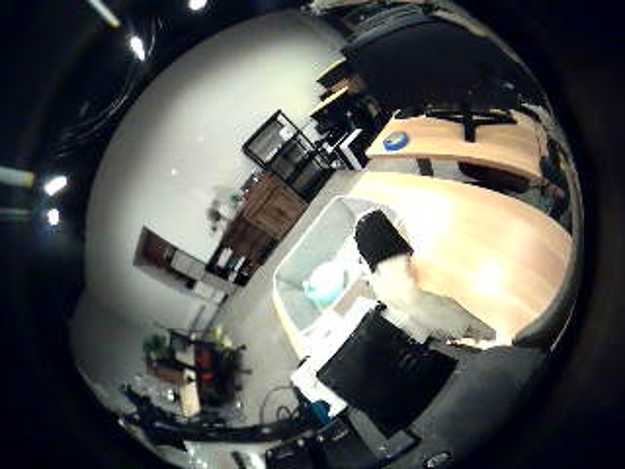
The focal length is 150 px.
wooden cabinet position in the image ... (270, 210)
the spot at pixel (305, 278) depth ... 0.50 meters.
the spot at pixel (354, 180) depth value ... 1.99 meters.
